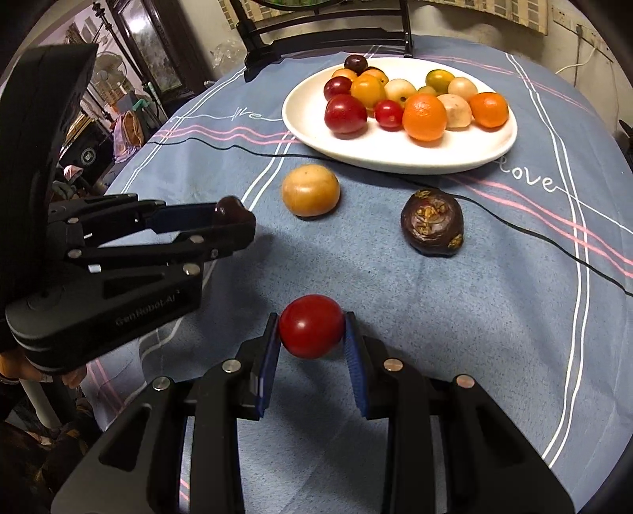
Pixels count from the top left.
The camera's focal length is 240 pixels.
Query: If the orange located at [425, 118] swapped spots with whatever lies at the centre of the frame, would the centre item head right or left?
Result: Right
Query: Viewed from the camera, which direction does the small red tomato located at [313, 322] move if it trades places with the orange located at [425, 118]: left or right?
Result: Right
